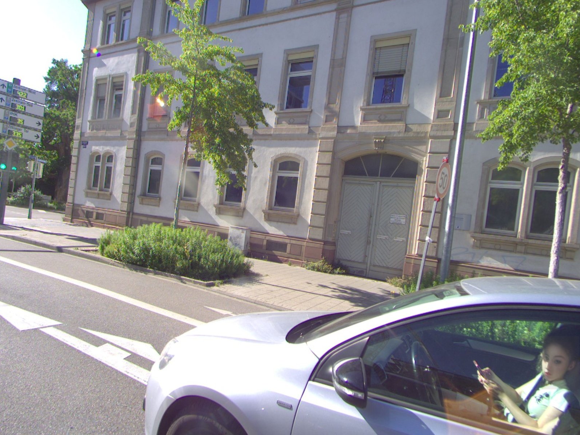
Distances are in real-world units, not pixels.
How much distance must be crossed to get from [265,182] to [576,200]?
923 cm

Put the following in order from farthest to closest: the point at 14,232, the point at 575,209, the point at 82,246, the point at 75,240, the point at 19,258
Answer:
the point at 14,232 > the point at 75,240 > the point at 82,246 > the point at 575,209 > the point at 19,258

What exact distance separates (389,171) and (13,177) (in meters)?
36.7

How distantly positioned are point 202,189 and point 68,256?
6395mm

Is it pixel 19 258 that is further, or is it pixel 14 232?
pixel 14 232

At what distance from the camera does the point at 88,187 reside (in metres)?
18.8

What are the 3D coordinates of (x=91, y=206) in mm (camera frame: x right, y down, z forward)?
(-10584, -548, 18475)

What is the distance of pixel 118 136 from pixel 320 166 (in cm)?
1117

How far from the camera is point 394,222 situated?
1187 centimetres

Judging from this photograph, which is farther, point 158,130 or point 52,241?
point 158,130

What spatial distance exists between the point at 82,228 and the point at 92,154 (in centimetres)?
412

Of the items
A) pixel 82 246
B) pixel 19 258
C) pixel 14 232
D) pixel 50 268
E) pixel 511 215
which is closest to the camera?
pixel 50 268

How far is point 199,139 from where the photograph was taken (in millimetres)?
10760

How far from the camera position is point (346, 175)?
1278 cm

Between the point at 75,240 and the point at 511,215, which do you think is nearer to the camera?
the point at 511,215

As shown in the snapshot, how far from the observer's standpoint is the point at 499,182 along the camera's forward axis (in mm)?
10414

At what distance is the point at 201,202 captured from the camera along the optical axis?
1513 centimetres

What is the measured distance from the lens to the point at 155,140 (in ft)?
54.9

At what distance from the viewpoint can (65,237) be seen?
41.2 feet

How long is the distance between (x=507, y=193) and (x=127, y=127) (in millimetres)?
16274

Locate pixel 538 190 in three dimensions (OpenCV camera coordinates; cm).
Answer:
(662, -68, 1000)

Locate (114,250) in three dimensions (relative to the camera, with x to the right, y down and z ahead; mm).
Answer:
(-4754, 854, 9405)

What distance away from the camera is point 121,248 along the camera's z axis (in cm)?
923
